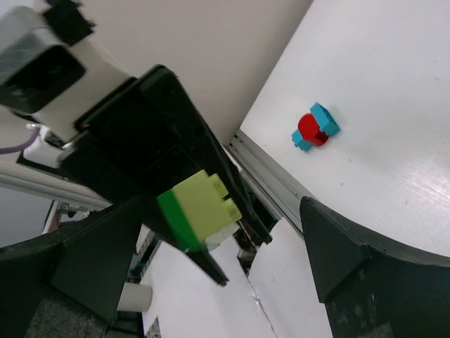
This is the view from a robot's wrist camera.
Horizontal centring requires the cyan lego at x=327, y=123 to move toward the left.
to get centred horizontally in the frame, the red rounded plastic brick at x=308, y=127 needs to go left.
